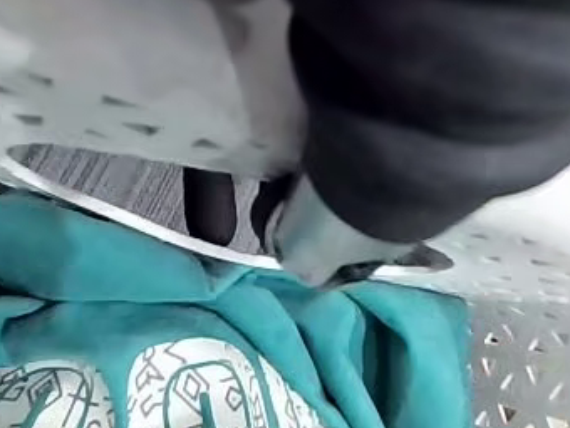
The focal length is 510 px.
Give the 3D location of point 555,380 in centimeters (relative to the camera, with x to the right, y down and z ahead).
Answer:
(9.5, 5.8, 18.7)

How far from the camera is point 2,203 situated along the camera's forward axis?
0.389ft

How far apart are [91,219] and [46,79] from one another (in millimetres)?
72

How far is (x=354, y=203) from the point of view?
6.8 cm

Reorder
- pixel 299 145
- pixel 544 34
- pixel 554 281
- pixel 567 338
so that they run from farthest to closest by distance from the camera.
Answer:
pixel 567 338
pixel 554 281
pixel 299 145
pixel 544 34

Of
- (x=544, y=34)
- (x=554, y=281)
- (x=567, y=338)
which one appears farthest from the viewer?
(x=567, y=338)

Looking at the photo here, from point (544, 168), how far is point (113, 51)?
0.05 meters

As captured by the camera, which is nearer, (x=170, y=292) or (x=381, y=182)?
(x=381, y=182)

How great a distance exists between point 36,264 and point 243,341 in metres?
0.06

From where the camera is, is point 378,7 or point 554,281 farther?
point 554,281

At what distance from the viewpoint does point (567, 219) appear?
3.47 inches

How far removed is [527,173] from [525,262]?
0.206 ft

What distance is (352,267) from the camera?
0.299 ft

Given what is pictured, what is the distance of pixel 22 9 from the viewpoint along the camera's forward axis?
53 mm

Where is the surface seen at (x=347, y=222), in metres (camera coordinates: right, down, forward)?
(0.009, 0.001, 0.073)

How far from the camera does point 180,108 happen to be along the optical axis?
0.207 feet

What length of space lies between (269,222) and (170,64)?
1.57 inches

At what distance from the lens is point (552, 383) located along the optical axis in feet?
0.61

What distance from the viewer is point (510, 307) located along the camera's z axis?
18.7 centimetres

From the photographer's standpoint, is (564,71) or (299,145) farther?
(299,145)

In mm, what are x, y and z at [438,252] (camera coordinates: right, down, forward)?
(37, 9, 127)

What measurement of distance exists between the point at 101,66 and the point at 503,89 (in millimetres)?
43

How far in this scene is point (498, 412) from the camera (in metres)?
0.20
